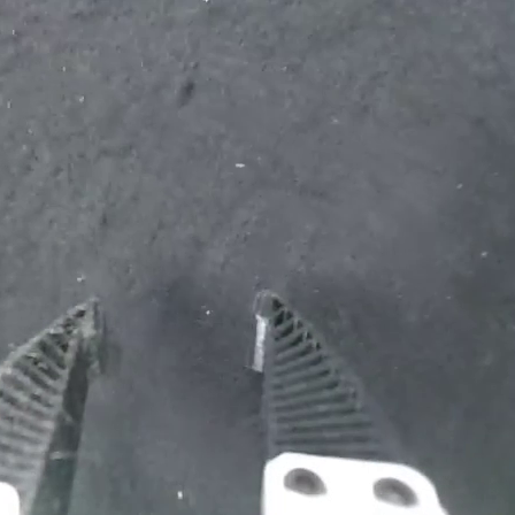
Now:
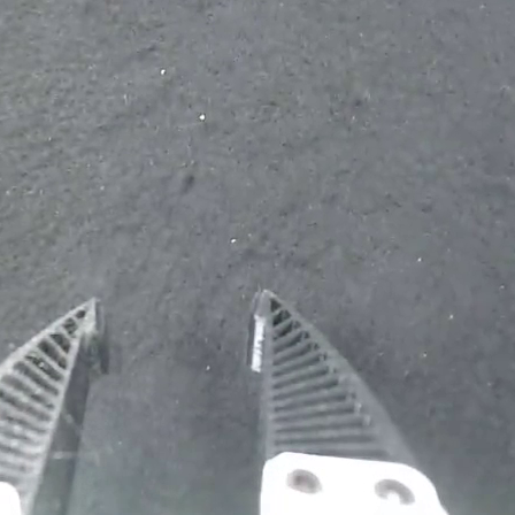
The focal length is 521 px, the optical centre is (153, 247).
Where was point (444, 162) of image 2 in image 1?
[504, 61]
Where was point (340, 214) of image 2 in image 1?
[370, 130]
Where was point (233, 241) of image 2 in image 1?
[240, 167]
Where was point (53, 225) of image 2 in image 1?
[26, 148]
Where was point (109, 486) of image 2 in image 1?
[104, 429]
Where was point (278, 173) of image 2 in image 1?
[299, 76]
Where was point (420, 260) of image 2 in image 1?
[457, 186]
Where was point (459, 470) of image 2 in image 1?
[464, 412]
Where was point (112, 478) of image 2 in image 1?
[107, 422]
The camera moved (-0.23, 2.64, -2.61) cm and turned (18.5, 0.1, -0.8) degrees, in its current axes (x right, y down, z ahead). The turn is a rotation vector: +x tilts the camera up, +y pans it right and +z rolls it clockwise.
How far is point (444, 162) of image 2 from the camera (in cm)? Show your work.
Match in image 1: (504, 61)
Lens distortion: small
Without the rotation = (504, 61) rotated by (-18.5, -0.1, 0.8) degrees = (484, 241)
Parallax in y = 241 − 162 = 79 px
Pixels from centre = 241 − 247 = -6 px
Depth = (focal length × move down − pixels from centre × move ahead) ÷ parallax = (521 × 2.64 − (-6) × (-2.61)) ÷ 79 = (1375.44 − 15.66) ÷ 79 = 1359.78 ÷ 79 = 17.2 cm
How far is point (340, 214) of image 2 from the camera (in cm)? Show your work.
Match in image 1: (370, 130)
Lens distortion: small
Without the rotation = (370, 130) rotated by (-18.5, -0.1, 0.8) degrees = (365, 303)
Parallax in y = 303 − 214 = 89 px
Pixels from centre = 303 − 247 = 56 px
Depth = (focal length × move down − pixels from centre × move ahead) ÷ parallax = (521 × 2.64 − 56 × (-2.61)) ÷ 89 = (1375.44 − (-146.16)) ÷ 89 = 1521.6 ÷ 89 = 17.1 cm
